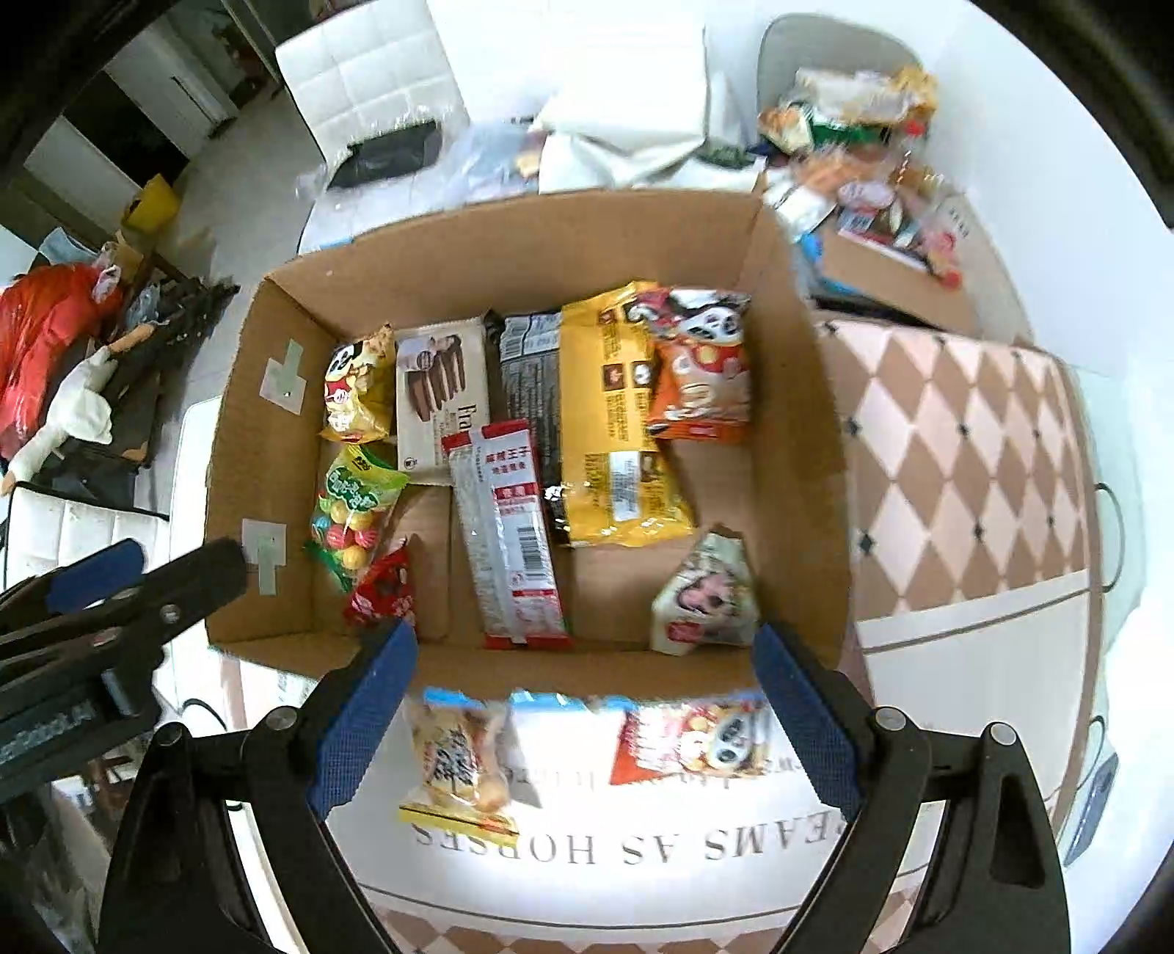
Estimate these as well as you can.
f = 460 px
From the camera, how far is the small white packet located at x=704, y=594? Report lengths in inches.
Roughly 8.8 in.
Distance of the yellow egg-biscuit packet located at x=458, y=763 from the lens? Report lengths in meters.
Roughly 0.226 m.
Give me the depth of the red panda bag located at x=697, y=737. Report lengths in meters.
Roughly 0.219 m.
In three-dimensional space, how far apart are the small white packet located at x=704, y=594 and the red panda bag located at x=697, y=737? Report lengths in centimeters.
Roughly 8.2 cm.
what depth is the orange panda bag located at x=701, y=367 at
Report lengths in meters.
Roughly 0.230 m.
